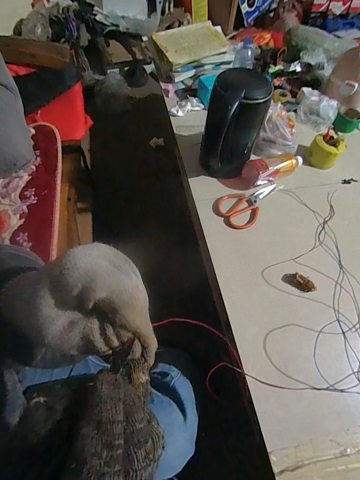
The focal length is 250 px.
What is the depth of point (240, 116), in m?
0.597
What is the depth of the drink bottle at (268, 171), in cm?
69.9
